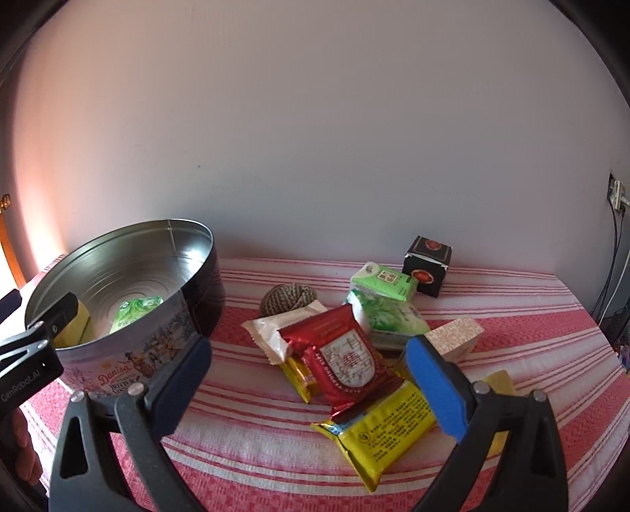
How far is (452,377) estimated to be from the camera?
0.232 feet

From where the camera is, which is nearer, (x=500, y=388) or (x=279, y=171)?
(x=500, y=388)

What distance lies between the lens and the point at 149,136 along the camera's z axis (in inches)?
10.41

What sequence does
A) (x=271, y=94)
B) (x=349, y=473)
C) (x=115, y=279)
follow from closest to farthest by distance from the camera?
(x=349, y=473) < (x=271, y=94) < (x=115, y=279)

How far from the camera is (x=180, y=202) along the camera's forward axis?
0.319 m

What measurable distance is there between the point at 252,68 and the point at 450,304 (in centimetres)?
38.6

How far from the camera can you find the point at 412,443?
0.389 feet

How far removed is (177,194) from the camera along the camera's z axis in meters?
0.313

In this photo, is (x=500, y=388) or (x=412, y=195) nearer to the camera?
(x=500, y=388)

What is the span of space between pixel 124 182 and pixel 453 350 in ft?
1.614

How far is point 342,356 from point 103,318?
293 mm

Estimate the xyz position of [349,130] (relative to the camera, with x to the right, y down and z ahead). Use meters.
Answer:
(0.049, -0.167, 0.259)

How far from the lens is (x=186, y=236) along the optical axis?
0.314 meters

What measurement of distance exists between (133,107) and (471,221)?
54.9 cm

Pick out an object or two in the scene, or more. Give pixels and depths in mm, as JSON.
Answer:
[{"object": "black box", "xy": [427, 266], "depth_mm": 266}, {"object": "white packet", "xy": [272, 335], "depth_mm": 172}, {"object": "round metal tin", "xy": [158, 347], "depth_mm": 152}, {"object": "red foil packet", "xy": [347, 358], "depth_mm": 149}, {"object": "twine ball", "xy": [289, 297], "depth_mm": 224}, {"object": "yellow packet", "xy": [382, 429], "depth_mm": 125}]

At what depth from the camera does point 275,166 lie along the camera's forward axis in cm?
29.0

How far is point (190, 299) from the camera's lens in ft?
0.588

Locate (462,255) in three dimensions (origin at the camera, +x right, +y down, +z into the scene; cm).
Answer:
(24.6, -1.9, 33.3)
